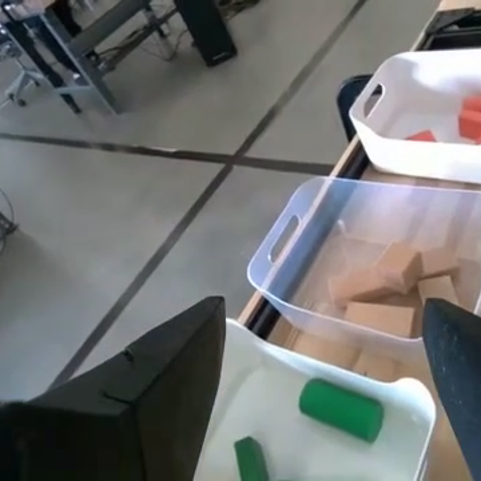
How far ahead, along the approach direction, is the plain tan block @ (389, 319) from the gripper fingers?
About 241 millimetres.

Which side would I find the plain tan block @ (389, 319) on relative to my fingers, left or right?
Right.

